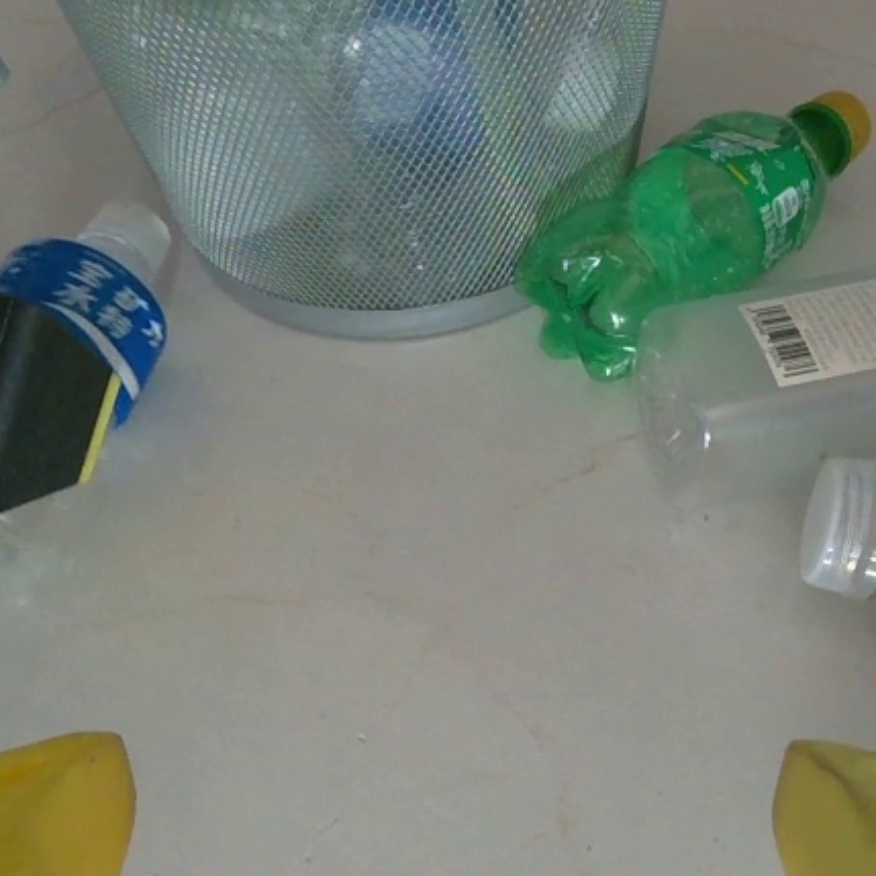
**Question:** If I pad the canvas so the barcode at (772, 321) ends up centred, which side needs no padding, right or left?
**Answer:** left

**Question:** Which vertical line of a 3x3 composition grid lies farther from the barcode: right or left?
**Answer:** left

